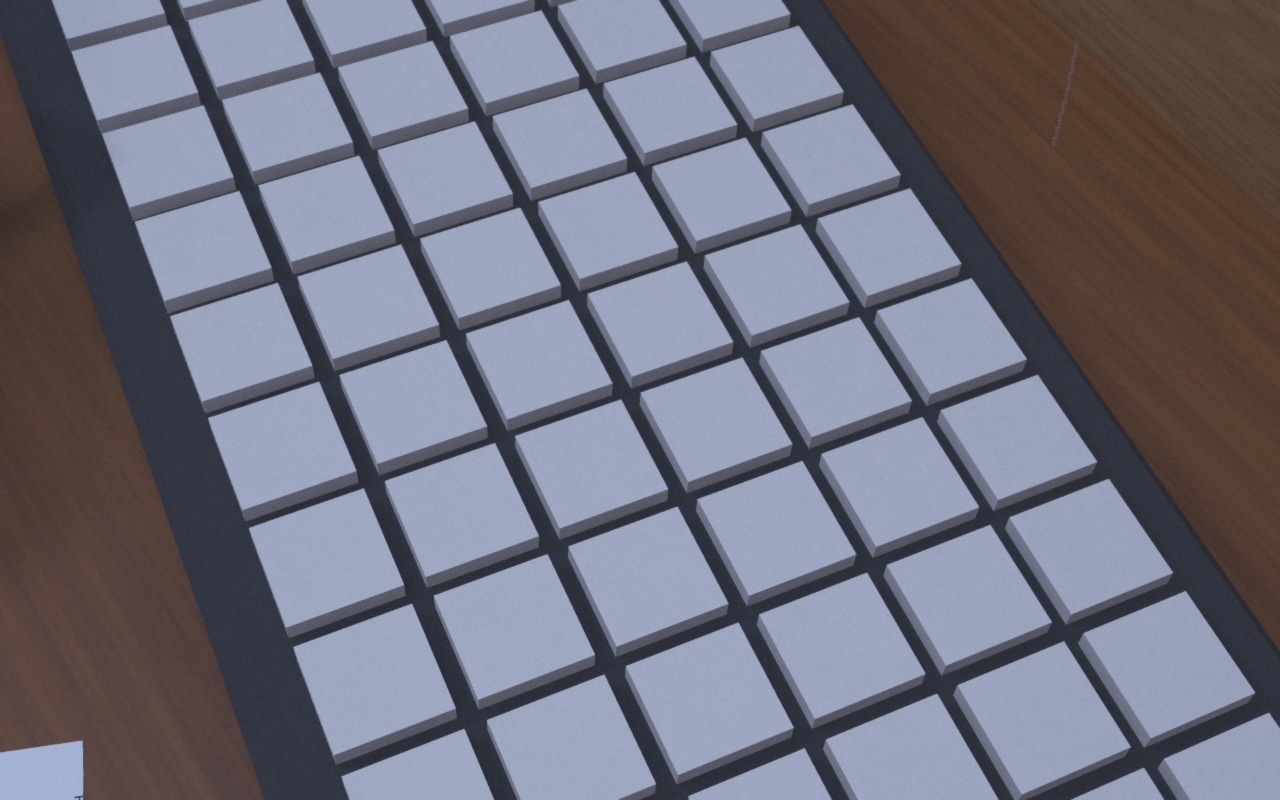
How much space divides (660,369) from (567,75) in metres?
0.059

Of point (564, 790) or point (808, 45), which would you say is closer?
point (564, 790)

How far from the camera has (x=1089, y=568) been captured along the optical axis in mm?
240

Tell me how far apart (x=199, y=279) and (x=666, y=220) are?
7.0 cm

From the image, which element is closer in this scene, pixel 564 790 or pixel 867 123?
pixel 564 790

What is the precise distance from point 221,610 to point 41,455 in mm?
48

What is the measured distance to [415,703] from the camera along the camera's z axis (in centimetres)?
22.5

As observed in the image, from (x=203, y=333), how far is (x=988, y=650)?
0.386 feet

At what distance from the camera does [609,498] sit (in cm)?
24.3

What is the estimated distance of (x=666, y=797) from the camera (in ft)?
0.731

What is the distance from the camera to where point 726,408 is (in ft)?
0.828

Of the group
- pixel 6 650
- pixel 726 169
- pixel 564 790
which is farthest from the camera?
pixel 726 169

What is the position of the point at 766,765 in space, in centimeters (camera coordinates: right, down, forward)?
(1.6, 4.5, 22.3)

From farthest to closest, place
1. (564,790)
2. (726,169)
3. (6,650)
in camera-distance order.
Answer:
(726,169) > (6,650) > (564,790)

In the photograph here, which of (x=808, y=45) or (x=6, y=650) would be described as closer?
(x=6, y=650)

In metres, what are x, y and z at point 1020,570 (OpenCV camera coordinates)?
(0.051, 0.023, 0.243)

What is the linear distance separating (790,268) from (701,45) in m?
0.049

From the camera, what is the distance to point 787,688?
0.232 m

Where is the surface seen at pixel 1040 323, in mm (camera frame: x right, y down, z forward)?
(60, -11, 267)

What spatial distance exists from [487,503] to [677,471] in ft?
0.088

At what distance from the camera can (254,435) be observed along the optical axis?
0.247 metres

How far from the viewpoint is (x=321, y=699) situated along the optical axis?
225mm

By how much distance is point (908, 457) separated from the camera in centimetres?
24.9
